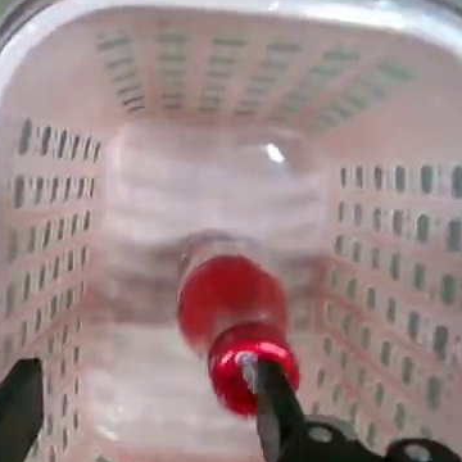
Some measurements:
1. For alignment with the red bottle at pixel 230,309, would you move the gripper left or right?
Right.
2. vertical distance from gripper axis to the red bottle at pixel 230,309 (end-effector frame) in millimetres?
Up 13 millimetres.
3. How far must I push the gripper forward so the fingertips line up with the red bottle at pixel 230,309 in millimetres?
28 millimetres.
